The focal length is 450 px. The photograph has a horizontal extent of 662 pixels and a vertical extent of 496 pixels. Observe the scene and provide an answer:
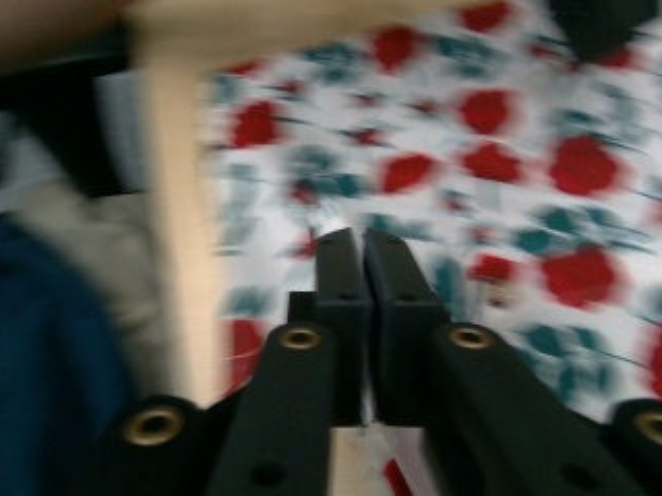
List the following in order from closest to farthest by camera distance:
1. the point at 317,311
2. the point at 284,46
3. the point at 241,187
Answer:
the point at 317,311
the point at 241,187
the point at 284,46

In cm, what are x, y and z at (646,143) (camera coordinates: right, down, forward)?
(14.2, -4.7, 20.7)

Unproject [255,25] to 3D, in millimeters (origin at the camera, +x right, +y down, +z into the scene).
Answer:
(-48, -141, 282)

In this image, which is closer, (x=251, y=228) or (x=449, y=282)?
(x=449, y=282)

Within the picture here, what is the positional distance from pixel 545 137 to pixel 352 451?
0.542 feet

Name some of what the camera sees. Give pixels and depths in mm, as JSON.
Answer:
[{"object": "shirt", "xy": [538, 168], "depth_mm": 207}]

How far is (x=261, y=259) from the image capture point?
0.198 metres

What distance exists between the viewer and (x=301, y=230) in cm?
20.4

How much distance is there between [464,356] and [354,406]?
0.079 feet

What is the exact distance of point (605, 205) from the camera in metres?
0.193

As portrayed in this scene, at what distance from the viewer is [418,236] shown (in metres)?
0.197

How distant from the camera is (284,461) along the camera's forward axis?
0.160ft

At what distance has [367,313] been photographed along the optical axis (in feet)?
0.259

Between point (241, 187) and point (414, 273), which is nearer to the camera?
point (414, 273)

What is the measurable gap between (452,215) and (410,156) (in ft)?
0.127

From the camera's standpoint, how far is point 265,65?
263mm

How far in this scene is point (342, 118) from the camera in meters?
0.235

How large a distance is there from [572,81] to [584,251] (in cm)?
9.9
